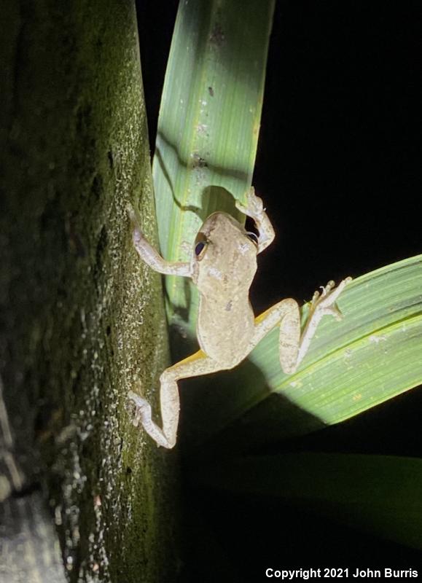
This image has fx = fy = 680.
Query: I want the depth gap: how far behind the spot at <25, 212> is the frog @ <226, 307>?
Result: 6.6 cm
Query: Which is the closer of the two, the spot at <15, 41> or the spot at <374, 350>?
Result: the spot at <15, 41>
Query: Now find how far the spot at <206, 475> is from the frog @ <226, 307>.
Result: 4.4 cm
